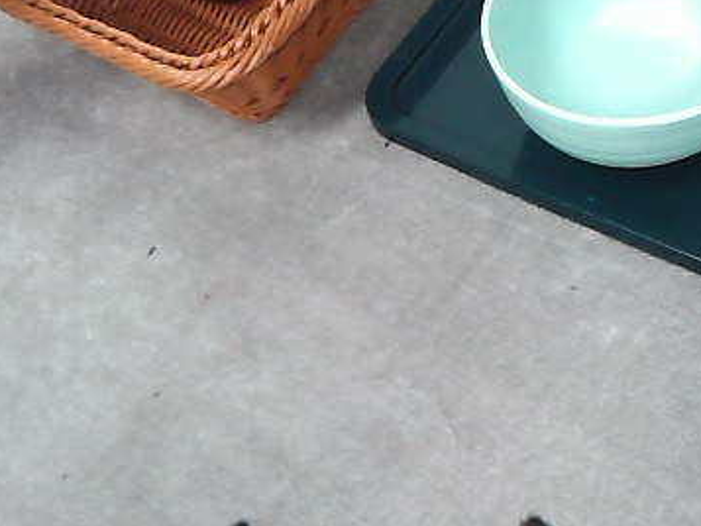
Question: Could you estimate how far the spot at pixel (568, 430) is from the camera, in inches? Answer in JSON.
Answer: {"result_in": 12.6}

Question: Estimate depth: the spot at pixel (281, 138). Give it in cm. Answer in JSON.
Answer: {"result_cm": 44.0}

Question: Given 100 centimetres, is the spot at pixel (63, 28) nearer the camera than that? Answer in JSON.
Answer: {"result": true}

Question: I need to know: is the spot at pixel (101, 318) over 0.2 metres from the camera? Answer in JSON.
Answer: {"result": true}

